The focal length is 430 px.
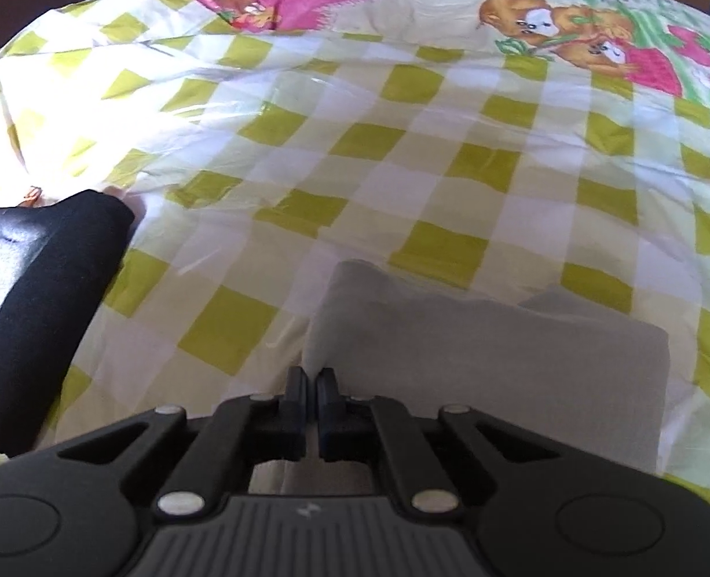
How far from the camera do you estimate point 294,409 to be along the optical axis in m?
0.099

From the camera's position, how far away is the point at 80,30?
45.0cm

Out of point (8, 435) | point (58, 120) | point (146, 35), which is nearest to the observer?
point (8, 435)

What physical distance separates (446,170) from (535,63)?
0.258 metres

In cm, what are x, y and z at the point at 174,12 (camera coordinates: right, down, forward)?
(-26.7, -42.5, 52.1)

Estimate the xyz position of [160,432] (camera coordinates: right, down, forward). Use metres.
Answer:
(-0.036, 0.027, 0.072)

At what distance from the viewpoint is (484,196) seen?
319mm

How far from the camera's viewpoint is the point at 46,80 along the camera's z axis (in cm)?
41.7

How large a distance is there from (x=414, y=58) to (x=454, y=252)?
1.031 feet

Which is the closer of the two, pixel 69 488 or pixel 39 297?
pixel 69 488

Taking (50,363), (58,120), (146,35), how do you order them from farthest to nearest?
(146,35)
(58,120)
(50,363)

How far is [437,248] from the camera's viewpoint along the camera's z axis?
11.50 inches

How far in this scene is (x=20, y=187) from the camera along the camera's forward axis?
420 millimetres

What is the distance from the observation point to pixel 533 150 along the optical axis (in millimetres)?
350

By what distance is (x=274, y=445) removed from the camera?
0.089 meters

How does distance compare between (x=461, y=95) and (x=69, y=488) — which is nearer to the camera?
(x=69, y=488)

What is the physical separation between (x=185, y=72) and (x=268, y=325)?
37.7 cm

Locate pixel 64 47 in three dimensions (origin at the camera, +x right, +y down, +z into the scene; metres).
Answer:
(-0.399, -0.341, 0.434)

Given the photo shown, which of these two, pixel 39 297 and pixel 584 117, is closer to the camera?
pixel 39 297

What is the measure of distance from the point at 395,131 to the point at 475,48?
0.232 m

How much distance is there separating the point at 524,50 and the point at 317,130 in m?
0.321

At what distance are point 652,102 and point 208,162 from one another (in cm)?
50.6

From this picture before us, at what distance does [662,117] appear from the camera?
364 millimetres
